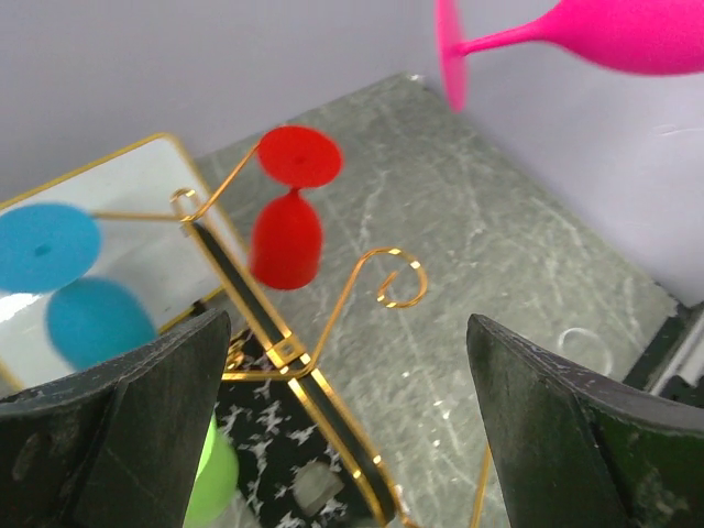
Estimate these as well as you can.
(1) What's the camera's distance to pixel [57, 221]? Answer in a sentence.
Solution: Looking through the camera, pixel [57, 221] is about 29.5 cm away.
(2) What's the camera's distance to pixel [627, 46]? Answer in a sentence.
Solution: Looking through the camera, pixel [627, 46] is about 21.9 cm away.
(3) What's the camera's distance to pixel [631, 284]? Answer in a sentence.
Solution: Looking through the camera, pixel [631, 284] is about 74.9 cm away.
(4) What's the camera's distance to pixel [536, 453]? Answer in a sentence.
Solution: Looking through the camera, pixel [536, 453] is about 9.6 cm away.
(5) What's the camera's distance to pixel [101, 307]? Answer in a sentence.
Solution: Looking through the camera, pixel [101, 307] is about 34.3 cm away.
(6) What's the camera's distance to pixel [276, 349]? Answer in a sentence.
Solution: Looking through the camera, pixel [276, 349] is about 28.5 cm away.
